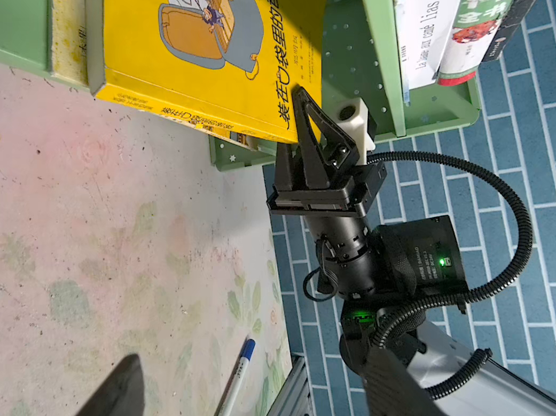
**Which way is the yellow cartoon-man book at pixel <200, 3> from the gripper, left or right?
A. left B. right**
A.

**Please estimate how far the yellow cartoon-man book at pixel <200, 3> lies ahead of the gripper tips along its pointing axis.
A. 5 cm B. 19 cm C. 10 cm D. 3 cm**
B.

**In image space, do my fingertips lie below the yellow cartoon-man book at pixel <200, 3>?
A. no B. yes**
B.

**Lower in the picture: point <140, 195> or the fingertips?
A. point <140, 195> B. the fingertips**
B.

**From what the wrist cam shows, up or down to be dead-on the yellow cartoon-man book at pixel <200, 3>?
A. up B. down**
A.

